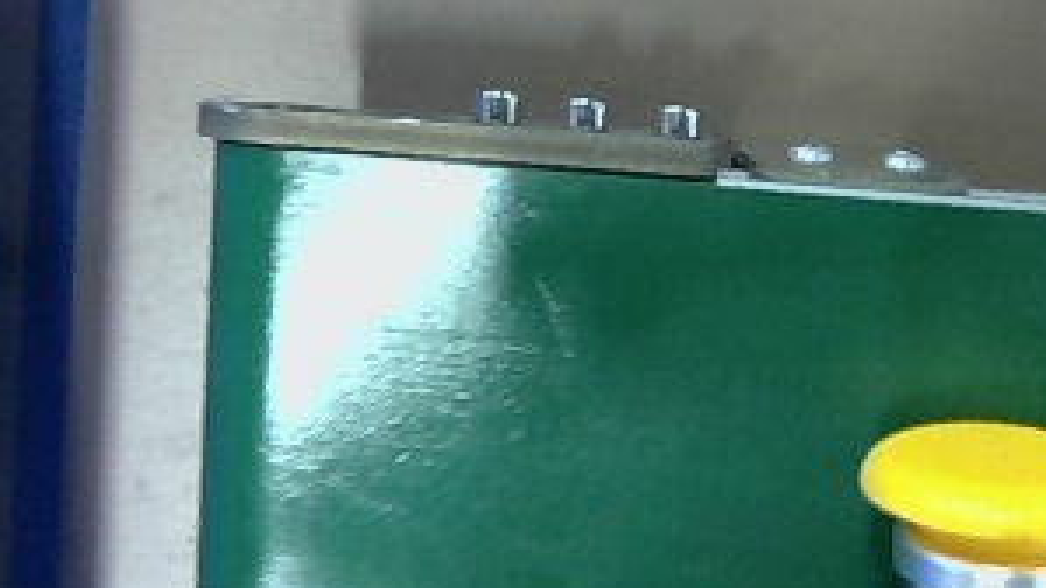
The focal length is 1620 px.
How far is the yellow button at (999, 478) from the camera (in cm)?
25.5
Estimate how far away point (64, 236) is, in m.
0.322
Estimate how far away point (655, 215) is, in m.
0.252
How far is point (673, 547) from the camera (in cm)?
25.8
